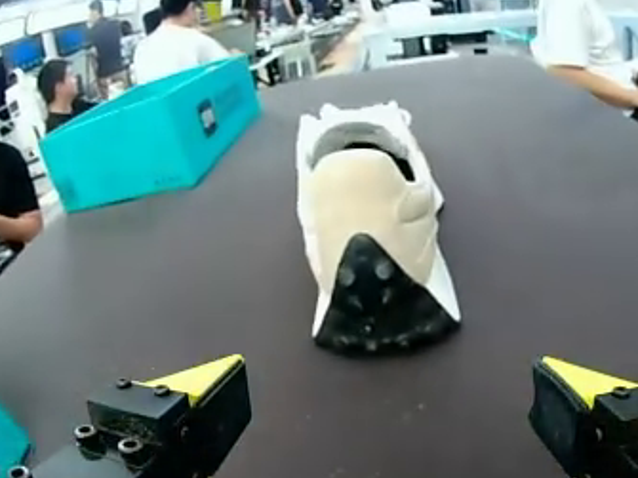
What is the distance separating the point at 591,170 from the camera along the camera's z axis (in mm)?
351

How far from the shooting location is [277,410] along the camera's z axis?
0.732ft

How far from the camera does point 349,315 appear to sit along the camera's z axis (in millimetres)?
222

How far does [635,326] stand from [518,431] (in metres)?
0.11

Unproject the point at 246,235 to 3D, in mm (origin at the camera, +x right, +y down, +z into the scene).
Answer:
(-74, -3, 409)

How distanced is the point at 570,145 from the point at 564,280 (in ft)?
0.83

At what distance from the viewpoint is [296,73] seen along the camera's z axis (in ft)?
8.44

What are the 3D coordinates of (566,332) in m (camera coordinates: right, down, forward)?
(0.148, 0.060, 0.208)

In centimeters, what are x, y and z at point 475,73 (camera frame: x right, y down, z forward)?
(33.5, -36.7, 78.6)

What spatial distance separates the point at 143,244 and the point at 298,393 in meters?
0.31

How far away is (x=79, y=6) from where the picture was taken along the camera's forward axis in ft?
15.77

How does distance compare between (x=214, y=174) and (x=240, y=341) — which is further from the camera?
(x=214, y=174)

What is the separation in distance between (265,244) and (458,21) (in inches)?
79.35

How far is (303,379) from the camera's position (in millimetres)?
239

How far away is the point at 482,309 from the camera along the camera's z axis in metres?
0.25

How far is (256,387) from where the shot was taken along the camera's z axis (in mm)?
242

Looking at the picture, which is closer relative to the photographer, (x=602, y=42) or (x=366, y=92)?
(x=366, y=92)

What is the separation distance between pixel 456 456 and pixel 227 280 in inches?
9.46

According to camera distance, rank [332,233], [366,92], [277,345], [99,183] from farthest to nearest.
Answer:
1. [366,92]
2. [99,183]
3. [277,345]
4. [332,233]

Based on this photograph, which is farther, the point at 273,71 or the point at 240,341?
the point at 273,71

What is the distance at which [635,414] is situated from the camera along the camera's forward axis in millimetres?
55

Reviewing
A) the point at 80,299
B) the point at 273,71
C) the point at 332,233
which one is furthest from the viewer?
the point at 273,71

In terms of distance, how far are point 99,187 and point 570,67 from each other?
120.9 cm
